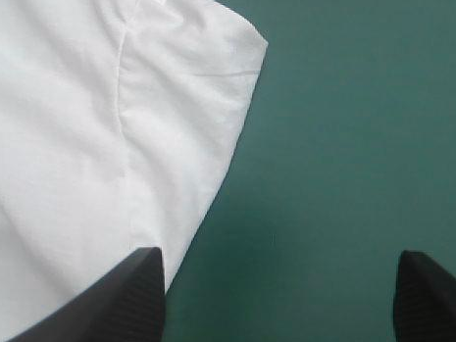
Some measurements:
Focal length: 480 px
What's the forward offset of the T-shirt at (72, 131) from the fingertips along the tool axis? Say it as you would aloud.
Sixteen centimetres
The T-shirt at (72, 131) right of the gripper? Write 1 for yes and 0 for no.
0
